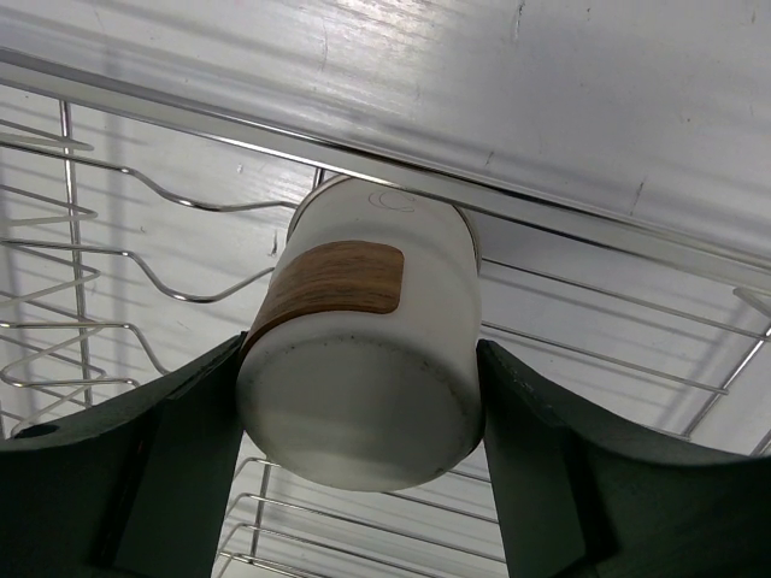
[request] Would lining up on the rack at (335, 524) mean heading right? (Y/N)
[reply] N
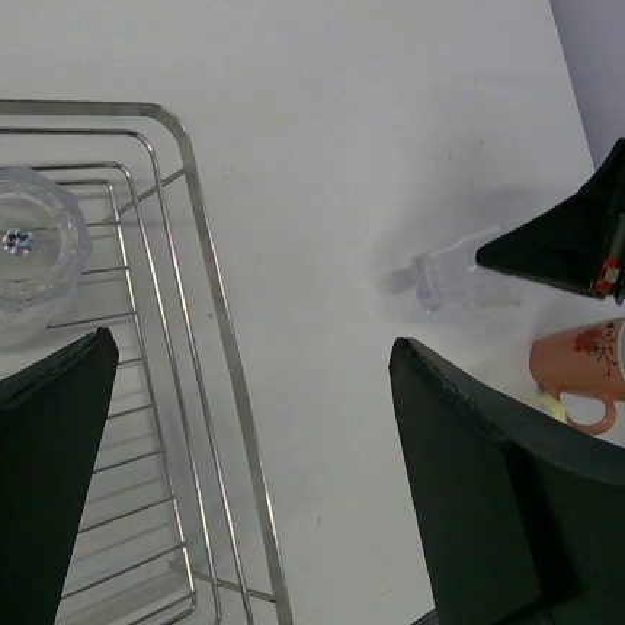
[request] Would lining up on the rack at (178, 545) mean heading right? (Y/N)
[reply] N
